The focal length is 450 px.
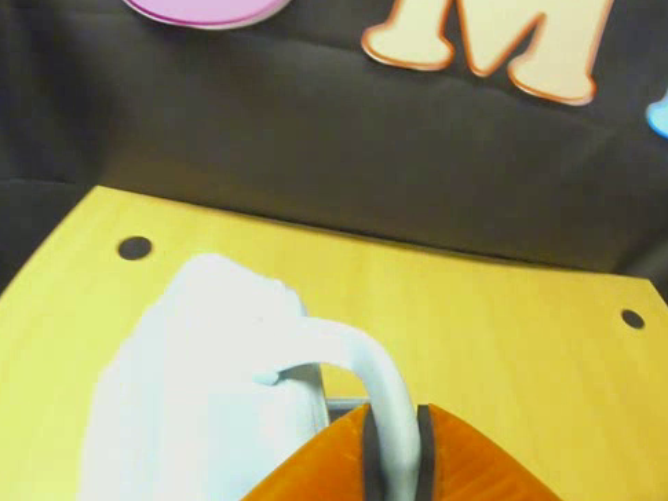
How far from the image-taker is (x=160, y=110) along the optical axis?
1.829 ft

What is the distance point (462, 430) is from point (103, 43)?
0.630 meters

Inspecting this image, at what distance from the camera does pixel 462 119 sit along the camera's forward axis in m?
0.539

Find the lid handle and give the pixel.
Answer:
[378, 383]

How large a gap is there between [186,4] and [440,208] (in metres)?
0.486

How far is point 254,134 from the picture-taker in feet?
1.890

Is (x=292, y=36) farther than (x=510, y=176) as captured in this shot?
No

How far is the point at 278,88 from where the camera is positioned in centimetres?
52.3

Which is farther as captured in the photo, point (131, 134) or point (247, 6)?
point (131, 134)

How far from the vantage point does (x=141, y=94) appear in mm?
538

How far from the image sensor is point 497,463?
0.311 ft

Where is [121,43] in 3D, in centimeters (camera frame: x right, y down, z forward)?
(-29.7, -30.0, 47.9)

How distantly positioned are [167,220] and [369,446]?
0.620 metres

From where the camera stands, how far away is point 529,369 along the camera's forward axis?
0.543 meters

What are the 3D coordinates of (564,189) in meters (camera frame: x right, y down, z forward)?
(0.355, -0.107, 0.610)

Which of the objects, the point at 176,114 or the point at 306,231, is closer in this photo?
the point at 176,114

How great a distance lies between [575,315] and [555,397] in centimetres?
20.2

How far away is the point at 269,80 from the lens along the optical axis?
1.690 feet
